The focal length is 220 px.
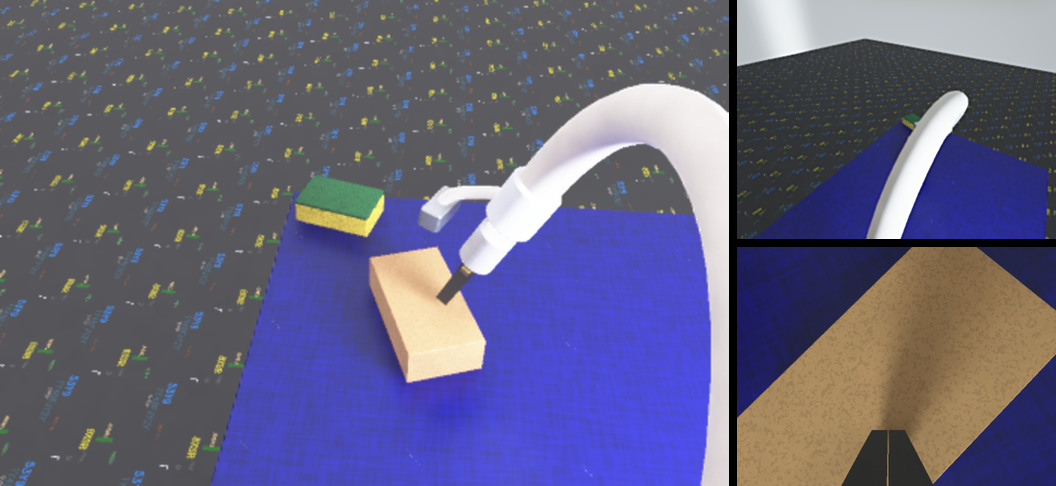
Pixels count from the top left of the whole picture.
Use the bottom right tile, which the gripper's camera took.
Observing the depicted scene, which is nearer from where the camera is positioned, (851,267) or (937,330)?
(937,330)

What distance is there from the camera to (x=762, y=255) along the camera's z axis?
18.1 cm

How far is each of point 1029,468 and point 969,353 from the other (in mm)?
93

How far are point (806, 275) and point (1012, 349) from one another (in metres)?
0.157

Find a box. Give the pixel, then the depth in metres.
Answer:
[898, 373], 0.111 metres

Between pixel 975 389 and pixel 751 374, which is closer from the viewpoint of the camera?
pixel 975 389

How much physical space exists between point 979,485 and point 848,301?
0.157 meters

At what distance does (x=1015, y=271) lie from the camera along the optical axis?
0.525ft

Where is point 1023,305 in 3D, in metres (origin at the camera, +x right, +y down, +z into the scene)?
(0.063, -0.031, 0.109)

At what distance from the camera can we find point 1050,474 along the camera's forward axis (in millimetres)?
140

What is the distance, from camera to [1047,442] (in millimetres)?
143

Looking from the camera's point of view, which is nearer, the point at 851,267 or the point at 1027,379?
the point at 1027,379

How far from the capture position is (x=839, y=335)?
0.116m

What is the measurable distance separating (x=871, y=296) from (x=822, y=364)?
0.143 ft

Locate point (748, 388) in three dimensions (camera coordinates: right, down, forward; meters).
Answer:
(-0.109, 0.016, 0.167)

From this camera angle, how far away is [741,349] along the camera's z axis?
0.564ft

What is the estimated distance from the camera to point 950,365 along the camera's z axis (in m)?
0.109

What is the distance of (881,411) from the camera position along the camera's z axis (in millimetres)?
109
